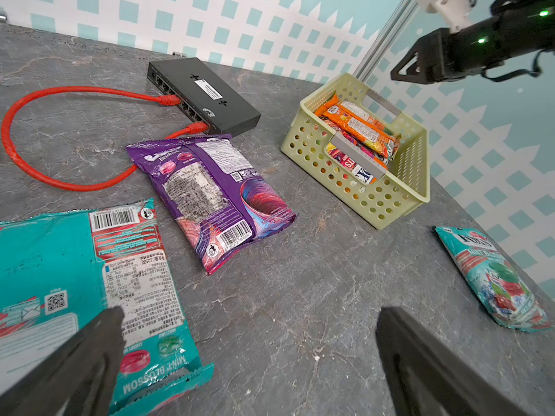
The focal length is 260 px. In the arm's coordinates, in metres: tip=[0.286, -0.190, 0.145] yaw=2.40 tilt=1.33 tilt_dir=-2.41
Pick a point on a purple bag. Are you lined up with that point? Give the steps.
Purple bag: pixel (226, 208)
Spot straight below the gripper: (178, 398)
Error right in the picture ≈ 0.020 m
Error up in the picture ≈ 0.146 m
Picture right, in the arm's axes = (cos(yaw), sin(yaw)) = (cos(2.40), sin(2.40)) = (-0.737, 0.675)
Picture up, in the arm's axes = (-sin(yaw), cos(yaw)) = (-0.675, -0.737)
Move = error right * picture right + error up * picture up = 0.020 * (-0.737, 0.675) + 0.146 * (-0.675, -0.737) = (-0.113, -0.094) m
New position = tip + move = (0.286, -0.190) + (-0.113, -0.094) = (0.173, -0.284) m
Distance to move = sqrt((-0.113)^2 + (-0.094)^2) = 0.147 m
Lined up (within 0.02 m)? 0.147 >= 0.02, so no
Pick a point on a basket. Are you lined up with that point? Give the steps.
Basket: pixel (397, 193)
Spot straight below the gripper: (178, 398)
Error right in the picture ≈ 0.244 m
Error up in the picture ≈ 0.210 m
Picture right, in the arm's axes = (cos(yaw), sin(yaw)) = (cos(2.40), sin(2.40)) = (-0.737, 0.675)
Picture up, in the arm's axes = (-sin(yaw), cos(yaw)) = (-0.675, -0.737)
Move = error right * picture right + error up * picture up = 0.244 * (-0.737, 0.675) + 0.210 * (-0.675, -0.737) = (-0.322, 0.010) m
New position = tip + move = (0.286, -0.190) + (-0.322, 0.010) = (-0.036, -0.180) m
Distance to move = sqrt((-0.322)^2 + 0.010^2) = 0.322 m
Lined up (within 0.02 m)? 0.322 >= 0.02, so no
